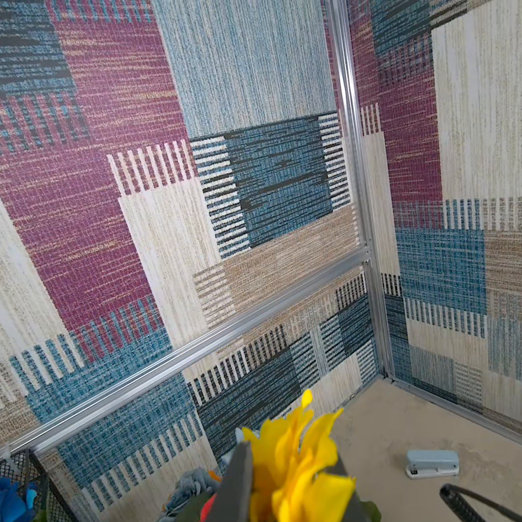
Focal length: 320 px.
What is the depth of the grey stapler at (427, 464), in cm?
63.4
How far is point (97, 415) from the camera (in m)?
0.506
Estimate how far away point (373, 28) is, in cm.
67.2
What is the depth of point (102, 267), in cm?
50.7
